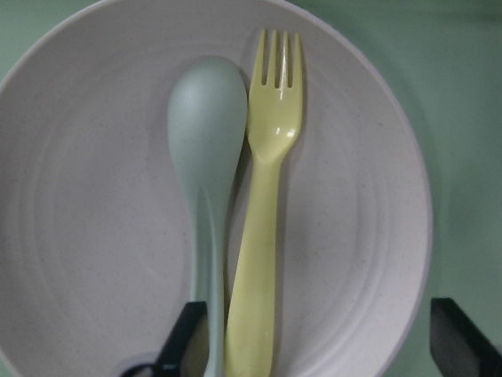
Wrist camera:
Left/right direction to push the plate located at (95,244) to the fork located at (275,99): right.
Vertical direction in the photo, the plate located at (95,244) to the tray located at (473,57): up.
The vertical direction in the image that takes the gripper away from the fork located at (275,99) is down.
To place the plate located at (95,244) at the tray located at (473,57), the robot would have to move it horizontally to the right in the image.
